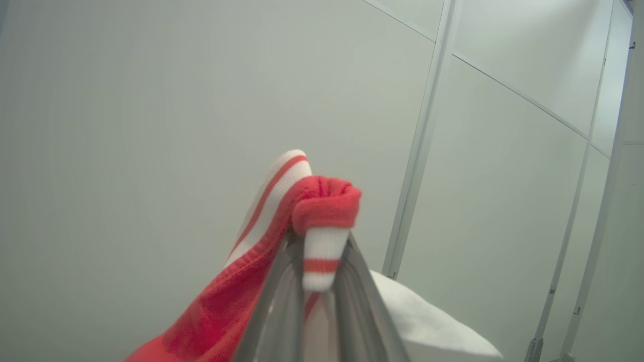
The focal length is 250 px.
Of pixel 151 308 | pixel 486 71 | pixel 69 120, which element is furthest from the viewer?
pixel 486 71

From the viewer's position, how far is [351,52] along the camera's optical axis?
1.773 ft

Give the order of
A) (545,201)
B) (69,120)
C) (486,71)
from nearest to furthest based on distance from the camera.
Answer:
(69,120) < (486,71) < (545,201)

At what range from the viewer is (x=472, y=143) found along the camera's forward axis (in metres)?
0.67

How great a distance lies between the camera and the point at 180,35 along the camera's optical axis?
47.1 cm

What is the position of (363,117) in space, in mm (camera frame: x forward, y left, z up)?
(571, -99, 172)

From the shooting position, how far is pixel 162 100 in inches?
18.88

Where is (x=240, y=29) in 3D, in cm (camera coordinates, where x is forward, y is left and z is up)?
(48.0, 15.7, 32.1)

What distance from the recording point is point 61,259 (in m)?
0.46

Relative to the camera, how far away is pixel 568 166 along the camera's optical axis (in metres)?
0.82

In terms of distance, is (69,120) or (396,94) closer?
(69,120)

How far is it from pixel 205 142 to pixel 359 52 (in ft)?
1.26

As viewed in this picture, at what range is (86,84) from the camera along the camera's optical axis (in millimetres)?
445

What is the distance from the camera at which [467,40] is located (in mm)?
633

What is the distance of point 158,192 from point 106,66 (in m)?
0.26

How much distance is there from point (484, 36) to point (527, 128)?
0.31m

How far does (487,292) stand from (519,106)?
1.895 ft

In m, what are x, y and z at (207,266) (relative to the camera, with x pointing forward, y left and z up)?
(0.555, 0.256, -0.168)

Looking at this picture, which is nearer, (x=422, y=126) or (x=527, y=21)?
(x=422, y=126)

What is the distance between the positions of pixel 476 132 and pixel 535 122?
0.848 ft

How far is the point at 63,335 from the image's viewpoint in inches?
18.47

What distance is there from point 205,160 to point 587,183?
4.155ft

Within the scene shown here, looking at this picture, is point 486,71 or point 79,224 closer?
point 79,224
